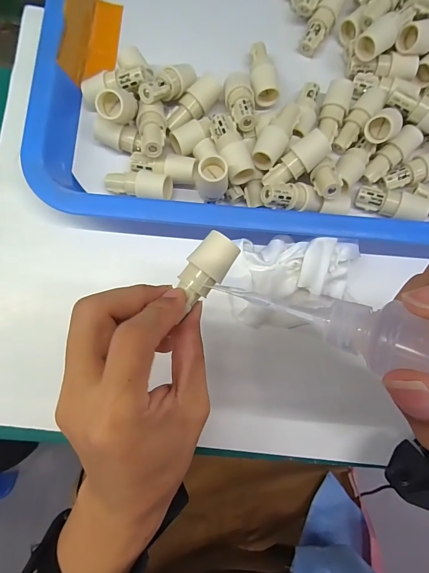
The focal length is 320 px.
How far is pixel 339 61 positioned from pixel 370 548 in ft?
1.724

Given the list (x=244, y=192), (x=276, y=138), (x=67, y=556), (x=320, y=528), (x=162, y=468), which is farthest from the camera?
(x=320, y=528)

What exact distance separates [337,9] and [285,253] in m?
0.221

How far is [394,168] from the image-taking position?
0.270 metres

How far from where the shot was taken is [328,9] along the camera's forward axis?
0.276 meters

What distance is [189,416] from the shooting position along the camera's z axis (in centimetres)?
16.5

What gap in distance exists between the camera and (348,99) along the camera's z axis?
0.267m

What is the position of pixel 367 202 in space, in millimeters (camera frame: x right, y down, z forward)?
(126, -69, 266)

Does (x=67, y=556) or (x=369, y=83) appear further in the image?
(x=369, y=83)

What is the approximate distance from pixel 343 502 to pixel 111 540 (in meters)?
0.354

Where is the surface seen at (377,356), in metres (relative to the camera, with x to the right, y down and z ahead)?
(0.058, 0.025, 0.115)

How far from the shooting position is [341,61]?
28.9 cm

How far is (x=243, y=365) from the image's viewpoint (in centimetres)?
25.8

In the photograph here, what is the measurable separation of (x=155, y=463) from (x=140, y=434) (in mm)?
20

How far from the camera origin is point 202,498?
0.402m

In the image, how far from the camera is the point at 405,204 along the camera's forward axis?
0.255m

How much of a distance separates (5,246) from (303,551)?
403mm

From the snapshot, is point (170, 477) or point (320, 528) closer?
point (170, 477)

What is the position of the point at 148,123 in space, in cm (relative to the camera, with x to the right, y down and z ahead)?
(-5.0, -12.4, 24.8)

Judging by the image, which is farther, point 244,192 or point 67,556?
point 244,192

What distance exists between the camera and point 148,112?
249 millimetres

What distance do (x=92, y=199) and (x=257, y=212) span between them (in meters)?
0.125

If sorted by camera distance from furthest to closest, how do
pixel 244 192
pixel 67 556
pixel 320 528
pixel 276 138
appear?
pixel 320 528 > pixel 244 192 > pixel 276 138 > pixel 67 556
